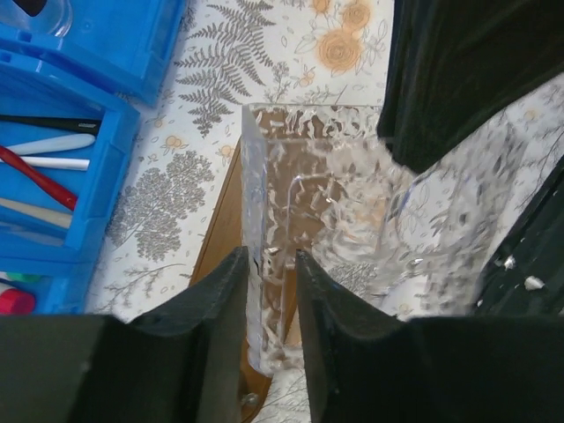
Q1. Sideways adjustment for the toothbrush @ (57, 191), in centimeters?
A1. Looks like 22.1 centimeters to the left.

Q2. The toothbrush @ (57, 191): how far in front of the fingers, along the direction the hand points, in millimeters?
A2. 158 millimeters.

